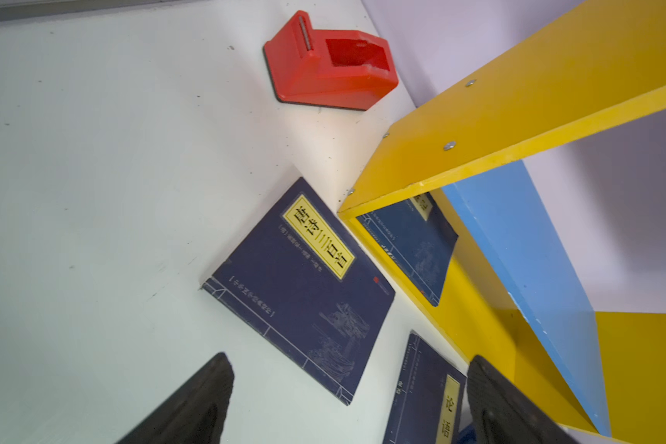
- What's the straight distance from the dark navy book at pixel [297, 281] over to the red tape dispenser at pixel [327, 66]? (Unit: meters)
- 0.214m
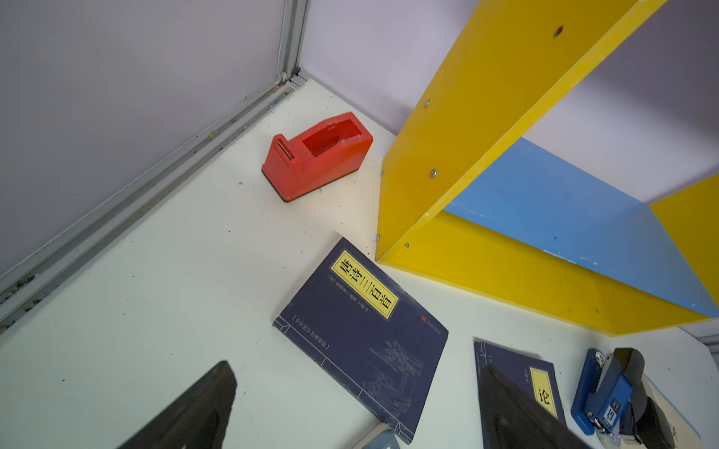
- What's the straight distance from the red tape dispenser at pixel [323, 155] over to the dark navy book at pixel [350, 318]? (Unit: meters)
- 0.203m
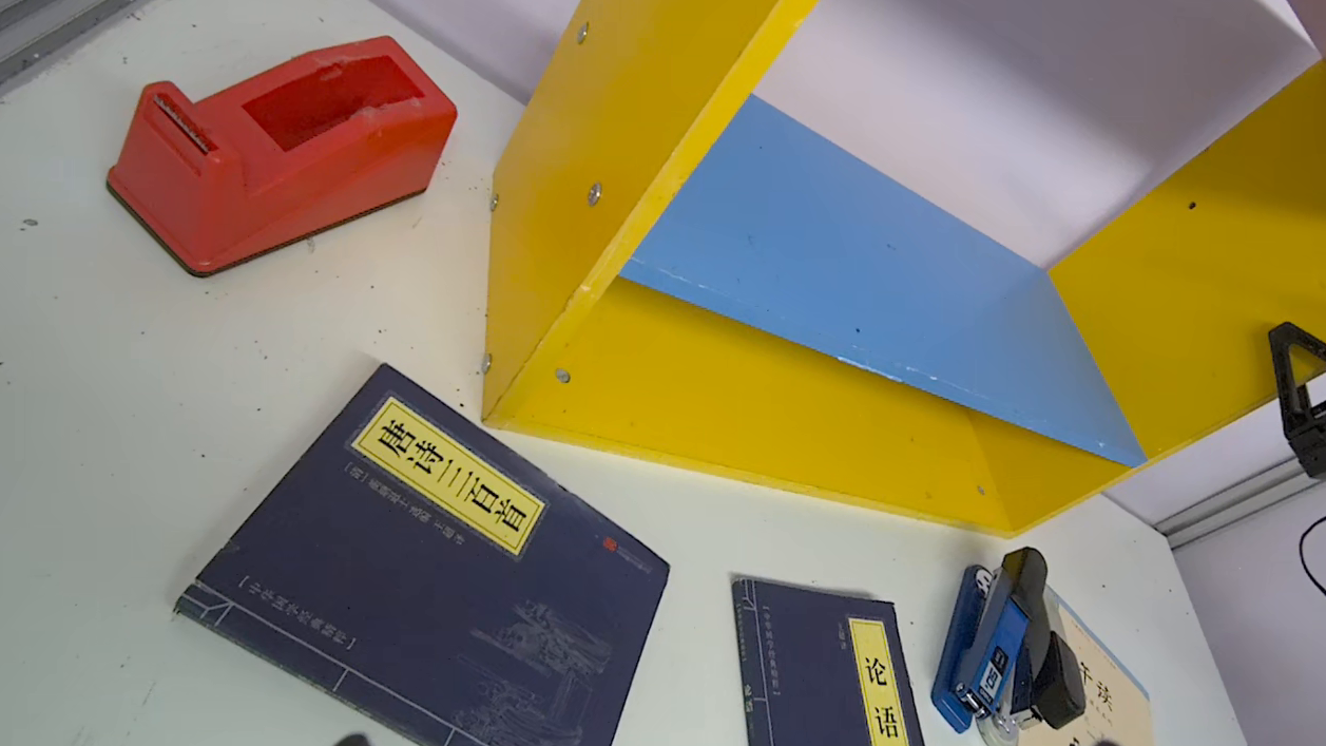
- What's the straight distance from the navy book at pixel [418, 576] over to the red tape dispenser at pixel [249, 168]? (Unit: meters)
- 0.199m
